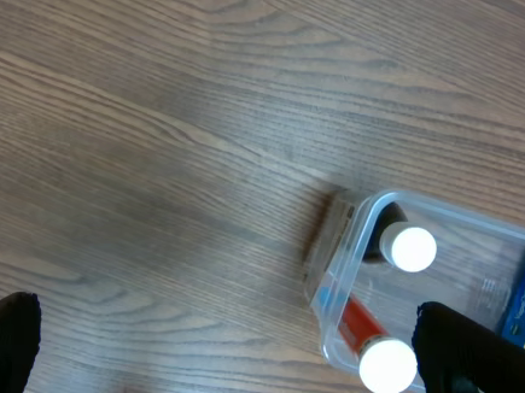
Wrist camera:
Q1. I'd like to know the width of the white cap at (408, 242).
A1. 35 millimetres

